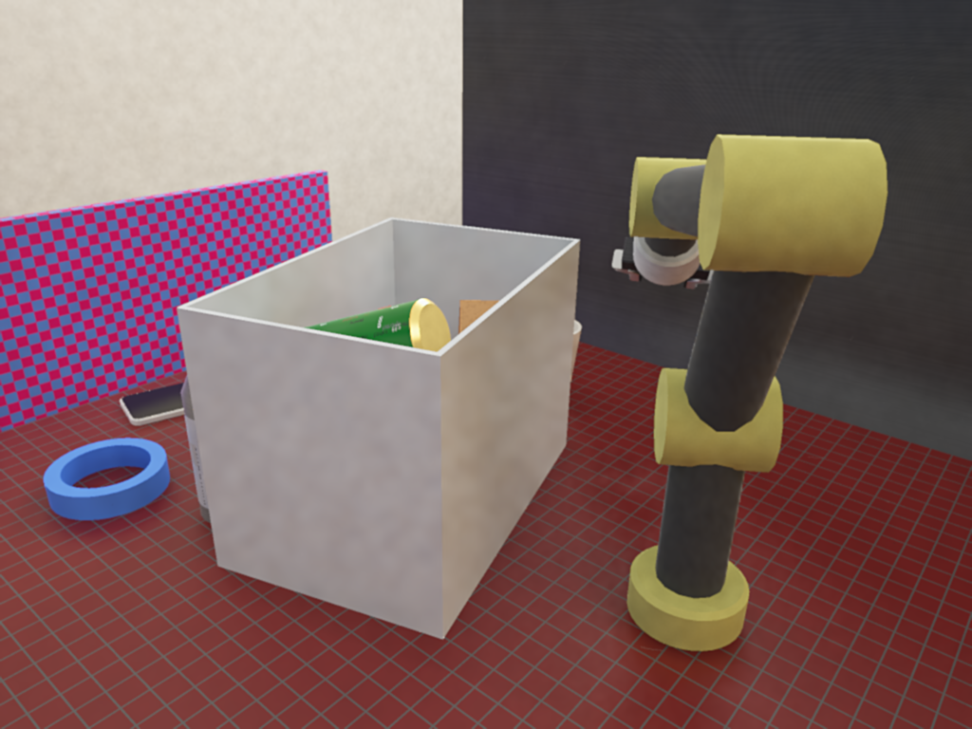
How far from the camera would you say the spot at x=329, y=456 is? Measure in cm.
51

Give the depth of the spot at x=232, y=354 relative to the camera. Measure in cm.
51

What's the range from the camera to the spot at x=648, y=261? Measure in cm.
70

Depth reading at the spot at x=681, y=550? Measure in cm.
52

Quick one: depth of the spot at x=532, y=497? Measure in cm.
70

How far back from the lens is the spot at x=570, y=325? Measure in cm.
72

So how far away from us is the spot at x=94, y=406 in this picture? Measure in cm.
85

